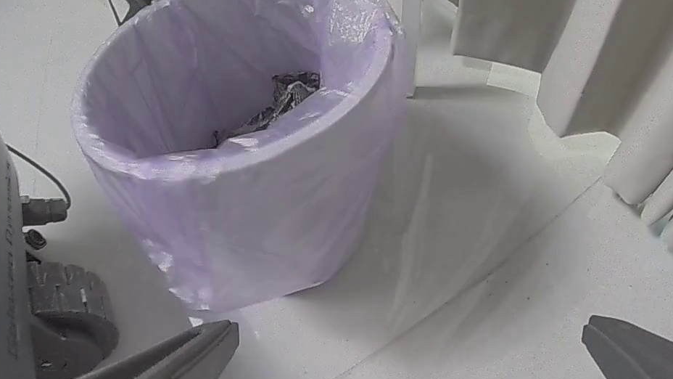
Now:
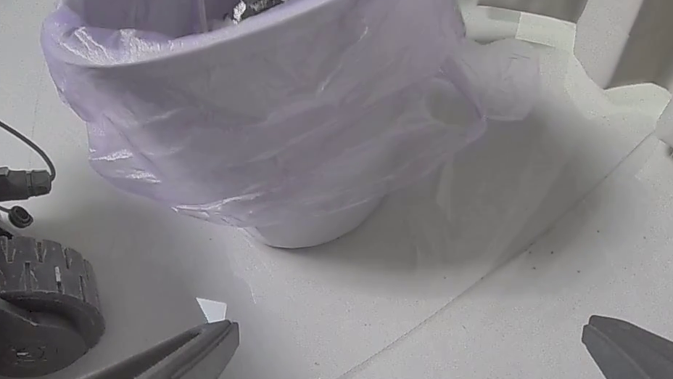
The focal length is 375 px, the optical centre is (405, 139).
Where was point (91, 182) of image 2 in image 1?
[100, 208]
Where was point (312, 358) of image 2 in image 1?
[302, 368]
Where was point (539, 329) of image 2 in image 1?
[495, 346]
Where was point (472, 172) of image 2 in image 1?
[441, 210]
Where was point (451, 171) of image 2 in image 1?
[423, 209]
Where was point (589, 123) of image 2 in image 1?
[547, 167]
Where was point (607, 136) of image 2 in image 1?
[562, 179]
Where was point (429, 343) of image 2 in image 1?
[401, 356]
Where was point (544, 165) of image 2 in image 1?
[504, 205]
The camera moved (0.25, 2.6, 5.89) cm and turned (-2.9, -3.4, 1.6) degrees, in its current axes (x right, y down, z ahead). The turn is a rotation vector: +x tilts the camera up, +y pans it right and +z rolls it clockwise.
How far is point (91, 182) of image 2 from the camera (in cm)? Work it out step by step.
Match in image 1: (100, 208)
Lens distortion: too large to triangulate
Depth by eye ≈ 36.5 cm
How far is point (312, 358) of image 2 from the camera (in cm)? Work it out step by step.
Match in image 1: (302, 368)
Lens distortion: too large to triangulate
Depth by eye ≈ 26.6 cm
